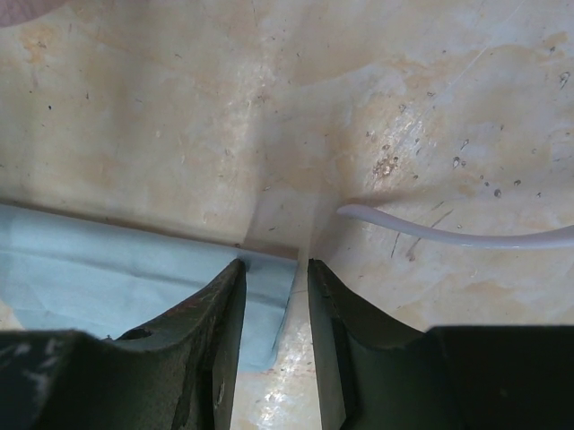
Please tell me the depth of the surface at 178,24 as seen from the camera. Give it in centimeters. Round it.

12 centimeters

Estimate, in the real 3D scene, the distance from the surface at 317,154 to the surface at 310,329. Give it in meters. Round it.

0.08 meters

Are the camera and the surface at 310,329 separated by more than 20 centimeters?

no

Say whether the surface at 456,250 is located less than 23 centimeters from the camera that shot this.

yes

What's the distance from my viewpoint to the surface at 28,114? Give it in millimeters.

135 millimeters

